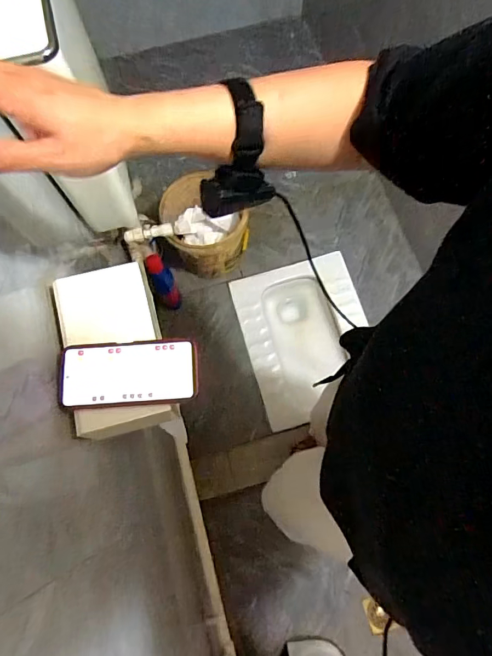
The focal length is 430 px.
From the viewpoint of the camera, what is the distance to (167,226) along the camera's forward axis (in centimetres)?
112.6

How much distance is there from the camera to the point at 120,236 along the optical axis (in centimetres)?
106.8

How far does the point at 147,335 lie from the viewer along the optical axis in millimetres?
609

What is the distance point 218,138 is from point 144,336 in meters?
0.33

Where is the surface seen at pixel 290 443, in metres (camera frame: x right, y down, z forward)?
(0.136, 0.356, 1.316)

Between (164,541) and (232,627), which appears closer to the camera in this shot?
(164,541)

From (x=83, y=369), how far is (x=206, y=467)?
80.5cm

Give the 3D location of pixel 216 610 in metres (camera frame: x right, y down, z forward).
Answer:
(-0.065, 0.619, 0.935)

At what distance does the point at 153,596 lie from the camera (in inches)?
32.79

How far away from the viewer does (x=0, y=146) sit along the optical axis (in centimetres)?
28.4

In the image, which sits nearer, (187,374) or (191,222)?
(187,374)

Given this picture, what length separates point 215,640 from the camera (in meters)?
0.89

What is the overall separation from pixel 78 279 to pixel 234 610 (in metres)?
1.06

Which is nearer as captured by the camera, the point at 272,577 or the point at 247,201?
the point at 247,201

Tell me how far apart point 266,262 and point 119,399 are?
40.80 inches

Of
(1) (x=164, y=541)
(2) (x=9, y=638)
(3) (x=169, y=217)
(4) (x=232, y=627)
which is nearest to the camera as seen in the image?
(2) (x=9, y=638)

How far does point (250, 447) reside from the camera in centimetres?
128.4

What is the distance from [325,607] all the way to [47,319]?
3.903 feet

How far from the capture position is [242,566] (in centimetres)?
123.5

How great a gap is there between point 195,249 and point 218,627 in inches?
36.93

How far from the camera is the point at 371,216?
149.0 cm

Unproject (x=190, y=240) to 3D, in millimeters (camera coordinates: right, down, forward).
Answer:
(-183, -289, 1405)

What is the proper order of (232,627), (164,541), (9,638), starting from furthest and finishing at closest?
(232,627) → (164,541) → (9,638)
